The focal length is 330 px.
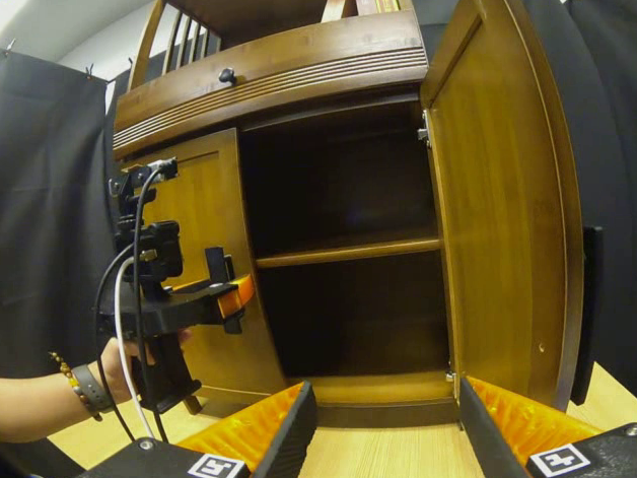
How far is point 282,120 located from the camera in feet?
1.537

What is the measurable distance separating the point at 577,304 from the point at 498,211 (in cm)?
9.8

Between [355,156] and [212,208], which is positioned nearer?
[212,208]

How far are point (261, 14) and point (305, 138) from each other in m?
0.632

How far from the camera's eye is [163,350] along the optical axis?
0.286m

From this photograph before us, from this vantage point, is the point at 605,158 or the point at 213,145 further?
the point at 605,158

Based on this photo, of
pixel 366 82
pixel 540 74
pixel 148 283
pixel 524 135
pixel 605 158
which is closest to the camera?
pixel 540 74

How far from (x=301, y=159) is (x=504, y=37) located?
0.779 metres

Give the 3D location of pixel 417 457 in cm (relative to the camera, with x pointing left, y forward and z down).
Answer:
(-14.3, 41.0, 41.9)

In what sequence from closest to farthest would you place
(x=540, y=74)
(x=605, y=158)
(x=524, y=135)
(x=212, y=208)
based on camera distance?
(x=540, y=74) < (x=524, y=135) < (x=212, y=208) < (x=605, y=158)

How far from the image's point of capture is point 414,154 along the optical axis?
77.9cm

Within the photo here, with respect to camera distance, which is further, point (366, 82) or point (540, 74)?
point (366, 82)

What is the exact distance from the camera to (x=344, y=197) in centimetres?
85.2

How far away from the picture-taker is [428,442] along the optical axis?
1.445 feet

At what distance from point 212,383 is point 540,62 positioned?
2.316ft

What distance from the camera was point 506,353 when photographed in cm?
19.3

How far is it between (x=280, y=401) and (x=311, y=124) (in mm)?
475

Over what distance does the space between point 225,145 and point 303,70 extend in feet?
0.586

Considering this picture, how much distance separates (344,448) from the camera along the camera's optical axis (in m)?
0.479

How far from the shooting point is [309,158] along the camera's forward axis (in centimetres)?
86.3

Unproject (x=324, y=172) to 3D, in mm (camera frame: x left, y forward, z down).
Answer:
(-12, 858, -204)

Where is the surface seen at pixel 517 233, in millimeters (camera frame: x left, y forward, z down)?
(-113, 160, -3)

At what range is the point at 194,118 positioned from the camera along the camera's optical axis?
0.480 m
